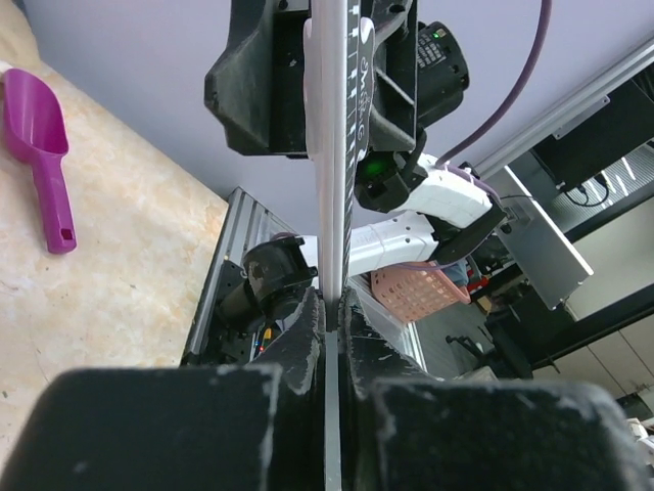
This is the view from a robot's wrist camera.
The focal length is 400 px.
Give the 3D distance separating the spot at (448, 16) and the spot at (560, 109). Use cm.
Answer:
27.5 centimetres.
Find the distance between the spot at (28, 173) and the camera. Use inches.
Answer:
17.7 inches.
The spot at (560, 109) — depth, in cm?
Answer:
70.6 centimetres.
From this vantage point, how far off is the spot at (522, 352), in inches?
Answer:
149.0 inches.
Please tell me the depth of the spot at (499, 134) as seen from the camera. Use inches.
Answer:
29.2 inches.
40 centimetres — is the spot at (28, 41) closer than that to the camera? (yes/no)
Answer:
No.
